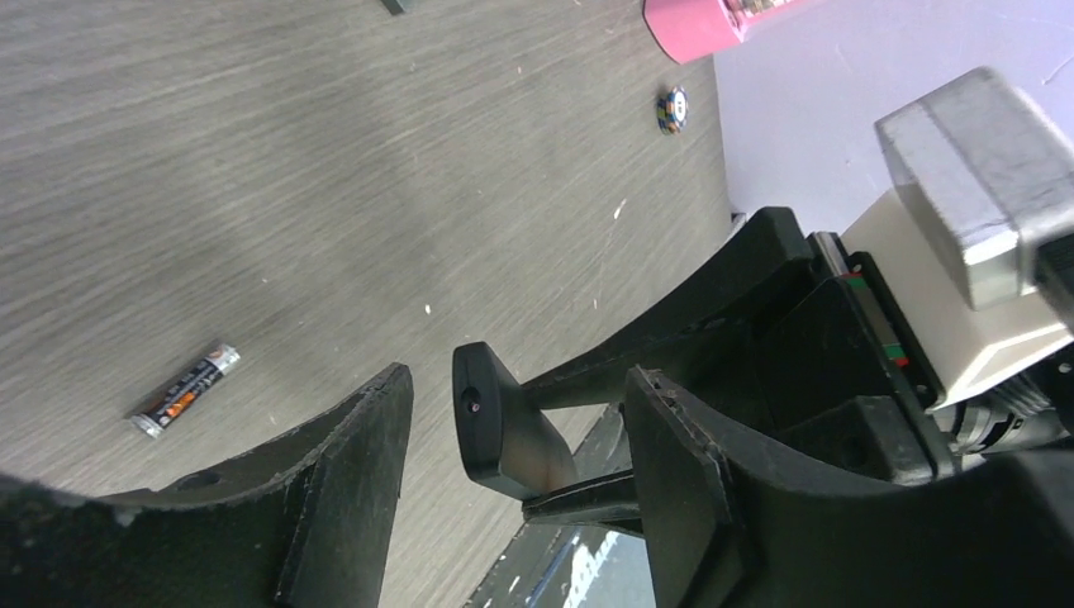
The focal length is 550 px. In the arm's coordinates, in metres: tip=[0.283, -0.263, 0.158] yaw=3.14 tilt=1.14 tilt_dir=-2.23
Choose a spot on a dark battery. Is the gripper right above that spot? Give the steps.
Dark battery: at (214, 366)
Spot straight below the gripper: (259, 333)
Error right in the picture ≈ -0.022 m
Error up in the picture ≈ -0.010 m
Picture right, in the arm's axes = (cos(yaw), sin(yaw)) = (cos(3.14), sin(3.14)) = (-1.000, 0.002)
Picture up, in the arm's axes = (-sin(yaw), cos(yaw)) = (-0.002, -1.000)
Move = error right × picture right + error up × picture up = -0.022 × (-1.000, 0.002) + (-0.010) × (-0.002, -1.000) = (0.022, 0.010) m
New position = tip + move = (0.283, -0.263) + (0.022, 0.010) = (0.305, -0.253) m
Distance to move = √(0.022² + 0.010²) = 0.024 m
Lined up (within 0.02 m)? 0.024 ≥ 0.02, so no
